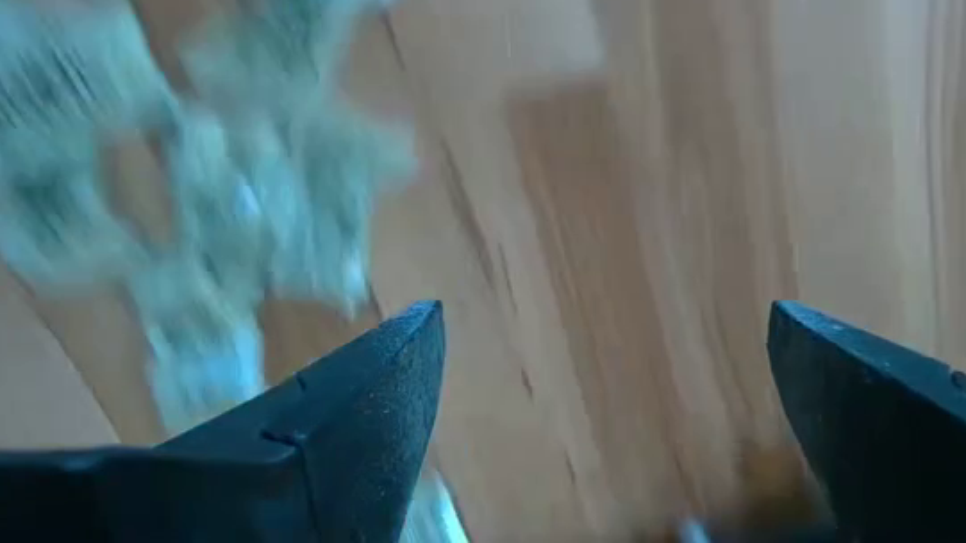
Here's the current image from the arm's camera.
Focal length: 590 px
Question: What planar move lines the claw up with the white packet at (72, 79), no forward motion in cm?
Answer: left: 13.7 centimetres, up: 3.8 centimetres

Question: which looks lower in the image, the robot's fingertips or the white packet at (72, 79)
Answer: the robot's fingertips

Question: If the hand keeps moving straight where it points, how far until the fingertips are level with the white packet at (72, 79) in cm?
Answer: about 5.8 centimetres

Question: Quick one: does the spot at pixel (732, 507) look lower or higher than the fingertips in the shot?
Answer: lower

